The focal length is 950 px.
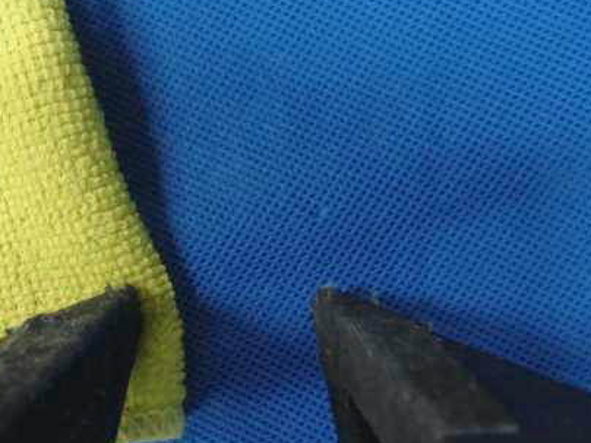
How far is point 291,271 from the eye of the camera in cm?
15.7

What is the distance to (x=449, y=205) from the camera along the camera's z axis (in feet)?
0.52

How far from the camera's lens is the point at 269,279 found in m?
0.16

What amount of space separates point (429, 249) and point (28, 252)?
66 millimetres

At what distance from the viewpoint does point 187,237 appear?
15.5 cm

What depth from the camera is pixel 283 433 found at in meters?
0.16

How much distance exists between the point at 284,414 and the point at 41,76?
68 millimetres

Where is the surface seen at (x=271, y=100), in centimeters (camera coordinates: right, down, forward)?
(-0.4, -2.0, 15.5)

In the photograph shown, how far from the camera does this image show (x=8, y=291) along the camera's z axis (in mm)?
162

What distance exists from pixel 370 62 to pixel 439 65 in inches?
0.43

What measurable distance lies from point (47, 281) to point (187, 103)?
1.57 inches

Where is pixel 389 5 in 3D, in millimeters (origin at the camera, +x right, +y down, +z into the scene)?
(15, -34, 154)

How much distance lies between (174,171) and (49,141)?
0.069ft

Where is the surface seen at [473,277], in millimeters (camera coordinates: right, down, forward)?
(29, 9, 158)

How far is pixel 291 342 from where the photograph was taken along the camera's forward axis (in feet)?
0.52

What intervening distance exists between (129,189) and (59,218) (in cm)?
1.3

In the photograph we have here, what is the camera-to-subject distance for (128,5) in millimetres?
154

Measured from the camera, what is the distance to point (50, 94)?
0.15 m
